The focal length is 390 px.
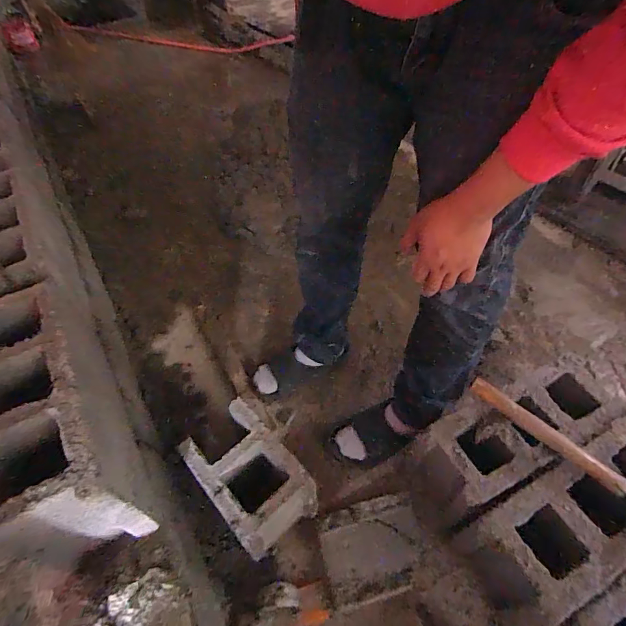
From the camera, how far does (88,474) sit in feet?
1.406

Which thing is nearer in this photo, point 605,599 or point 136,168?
point 605,599

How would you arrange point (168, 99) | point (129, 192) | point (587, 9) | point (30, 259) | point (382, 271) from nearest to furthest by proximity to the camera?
point (587, 9)
point (30, 259)
point (382, 271)
point (129, 192)
point (168, 99)

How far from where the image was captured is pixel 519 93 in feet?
1.407

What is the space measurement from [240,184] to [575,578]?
4.453ft

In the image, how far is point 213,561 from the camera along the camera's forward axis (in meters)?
0.740

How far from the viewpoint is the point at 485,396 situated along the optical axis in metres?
0.745

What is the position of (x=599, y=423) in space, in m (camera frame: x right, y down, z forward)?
(0.532, 0.202, 0.747)

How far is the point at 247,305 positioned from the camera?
1161mm

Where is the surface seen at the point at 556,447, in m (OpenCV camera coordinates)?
(0.421, 0.230, 0.694)

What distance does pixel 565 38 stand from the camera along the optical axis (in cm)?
38.2

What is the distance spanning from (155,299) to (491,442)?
0.970m

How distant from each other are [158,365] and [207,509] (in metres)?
0.399

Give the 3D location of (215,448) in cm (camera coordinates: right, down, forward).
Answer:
(-22.4, 30.2, 88.4)

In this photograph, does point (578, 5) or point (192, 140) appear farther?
point (192, 140)

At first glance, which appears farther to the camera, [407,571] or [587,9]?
[407,571]

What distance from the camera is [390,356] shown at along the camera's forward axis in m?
1.072

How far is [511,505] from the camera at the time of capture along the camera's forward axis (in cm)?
65.1

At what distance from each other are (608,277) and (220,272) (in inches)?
49.43

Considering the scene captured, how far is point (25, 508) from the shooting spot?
40.6cm

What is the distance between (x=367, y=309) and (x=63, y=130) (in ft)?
3.481

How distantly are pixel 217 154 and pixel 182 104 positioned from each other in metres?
0.246

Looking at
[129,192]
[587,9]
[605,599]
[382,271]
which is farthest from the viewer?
[129,192]
